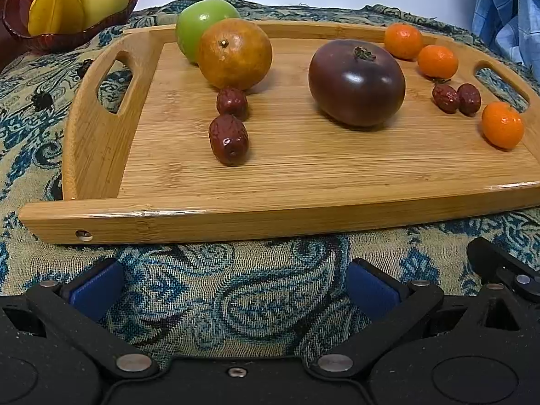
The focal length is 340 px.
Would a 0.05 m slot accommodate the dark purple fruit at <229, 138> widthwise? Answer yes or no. yes
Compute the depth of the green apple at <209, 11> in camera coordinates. about 0.255 m
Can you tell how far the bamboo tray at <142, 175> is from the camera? about 0.185 m
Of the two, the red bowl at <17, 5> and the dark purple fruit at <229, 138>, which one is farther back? the red bowl
